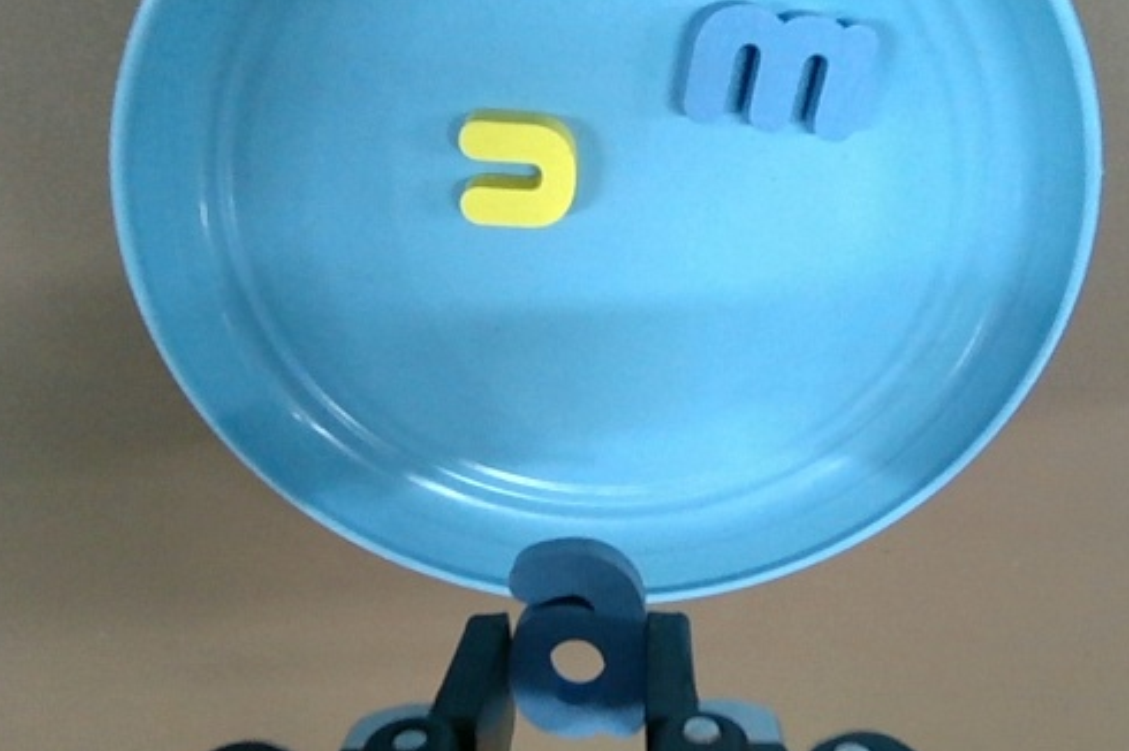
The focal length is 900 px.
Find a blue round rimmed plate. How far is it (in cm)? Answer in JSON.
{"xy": [604, 180], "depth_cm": 19.3}
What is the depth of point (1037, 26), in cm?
16.2
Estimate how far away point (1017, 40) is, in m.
0.166
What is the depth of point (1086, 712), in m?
0.314
